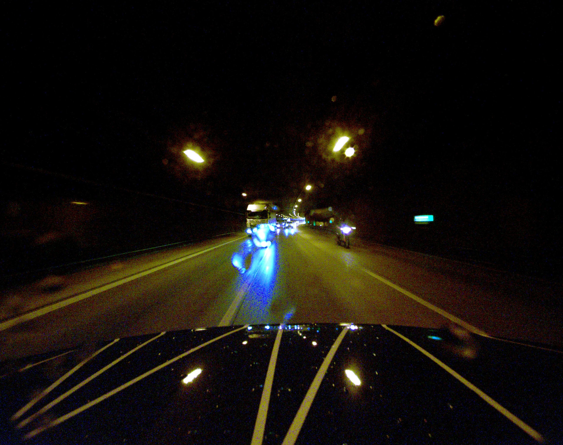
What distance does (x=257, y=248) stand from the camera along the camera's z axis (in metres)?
13.2

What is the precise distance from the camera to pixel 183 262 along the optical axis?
892 cm

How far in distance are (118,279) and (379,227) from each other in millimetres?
15884

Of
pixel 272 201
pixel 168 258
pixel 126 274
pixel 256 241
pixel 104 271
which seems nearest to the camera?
pixel 126 274

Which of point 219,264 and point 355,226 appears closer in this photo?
point 219,264

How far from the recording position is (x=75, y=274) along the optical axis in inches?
275

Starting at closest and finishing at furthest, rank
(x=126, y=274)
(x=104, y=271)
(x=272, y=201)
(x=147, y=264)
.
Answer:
1. (x=126, y=274)
2. (x=104, y=271)
3. (x=147, y=264)
4. (x=272, y=201)

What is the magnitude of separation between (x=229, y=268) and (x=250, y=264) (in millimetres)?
843

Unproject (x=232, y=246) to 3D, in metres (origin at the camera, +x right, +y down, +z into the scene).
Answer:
(-3.74, 1.61, 14.88)

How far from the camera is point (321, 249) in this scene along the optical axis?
11572 mm

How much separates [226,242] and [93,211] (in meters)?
10.0

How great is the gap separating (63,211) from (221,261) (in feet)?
20.5

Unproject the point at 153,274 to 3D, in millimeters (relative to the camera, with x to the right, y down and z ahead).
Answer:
(-4565, 1737, 6961)

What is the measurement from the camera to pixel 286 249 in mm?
12144

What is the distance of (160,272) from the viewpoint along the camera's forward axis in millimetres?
7181

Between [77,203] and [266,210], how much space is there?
621 inches

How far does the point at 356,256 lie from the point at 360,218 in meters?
11.2

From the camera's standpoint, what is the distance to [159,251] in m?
12.2

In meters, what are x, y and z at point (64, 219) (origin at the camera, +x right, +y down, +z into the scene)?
(-8.50, -0.19, 7.69)

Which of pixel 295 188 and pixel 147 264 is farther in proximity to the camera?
pixel 295 188

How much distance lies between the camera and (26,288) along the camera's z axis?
5.61 meters

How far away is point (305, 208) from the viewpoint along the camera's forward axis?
5595 centimetres

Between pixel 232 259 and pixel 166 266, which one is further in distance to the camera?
pixel 232 259
